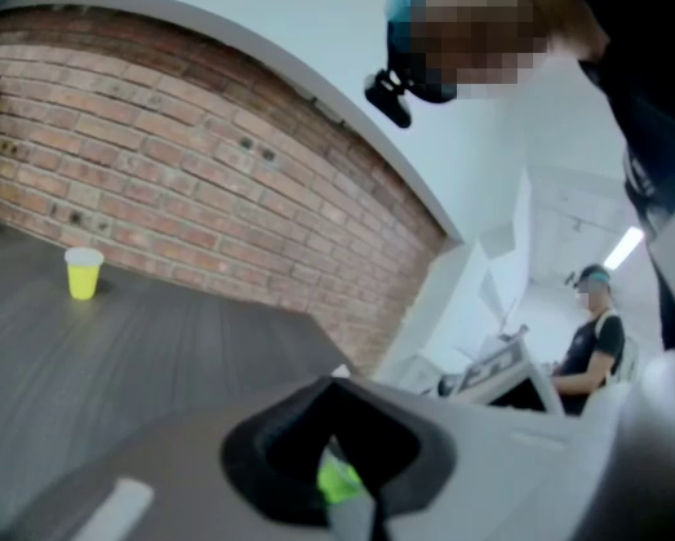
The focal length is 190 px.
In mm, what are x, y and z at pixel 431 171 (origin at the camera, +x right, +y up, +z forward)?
(359, 380, 668)

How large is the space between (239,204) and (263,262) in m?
0.185

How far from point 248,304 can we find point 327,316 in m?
0.331

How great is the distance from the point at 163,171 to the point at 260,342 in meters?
0.489

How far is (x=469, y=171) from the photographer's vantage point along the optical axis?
2.684 feet

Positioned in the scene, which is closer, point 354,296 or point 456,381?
point 456,381

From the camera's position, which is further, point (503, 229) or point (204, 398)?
point (503, 229)

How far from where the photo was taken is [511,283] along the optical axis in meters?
2.166

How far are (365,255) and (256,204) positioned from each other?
1.510 ft

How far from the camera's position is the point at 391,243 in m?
0.857

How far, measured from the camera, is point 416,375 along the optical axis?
2.809ft

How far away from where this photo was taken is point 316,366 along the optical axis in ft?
1.372

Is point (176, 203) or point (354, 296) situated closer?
point (176, 203)

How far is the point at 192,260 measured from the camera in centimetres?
45.8

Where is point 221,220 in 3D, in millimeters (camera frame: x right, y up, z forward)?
(-312, 140, 473)

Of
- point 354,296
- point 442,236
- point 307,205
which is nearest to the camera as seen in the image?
point 307,205

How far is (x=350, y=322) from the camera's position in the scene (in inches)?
34.13

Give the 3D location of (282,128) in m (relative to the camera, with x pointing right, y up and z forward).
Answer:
(-0.153, 0.408, 0.479)

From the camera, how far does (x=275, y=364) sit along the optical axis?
1.169ft

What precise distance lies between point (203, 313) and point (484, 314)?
9.734 feet

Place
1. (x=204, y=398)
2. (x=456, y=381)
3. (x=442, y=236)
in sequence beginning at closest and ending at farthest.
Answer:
1. (x=456, y=381)
2. (x=204, y=398)
3. (x=442, y=236)

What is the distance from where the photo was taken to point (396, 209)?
813mm

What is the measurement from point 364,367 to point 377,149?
1083 millimetres
